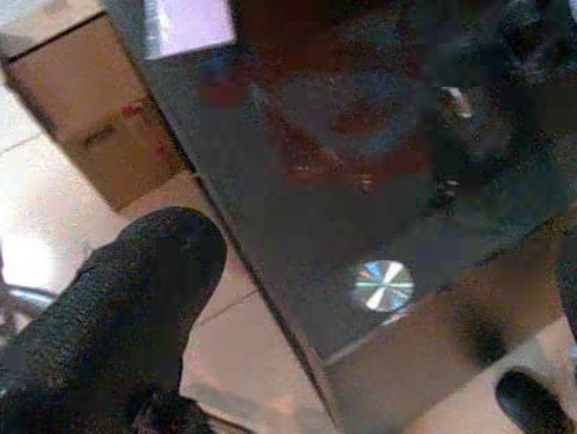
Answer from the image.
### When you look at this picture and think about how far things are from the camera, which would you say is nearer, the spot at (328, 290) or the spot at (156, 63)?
The spot at (328, 290)

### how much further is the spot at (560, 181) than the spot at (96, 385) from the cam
About 26.6 centimetres

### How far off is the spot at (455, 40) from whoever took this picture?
About 37.7 centimetres

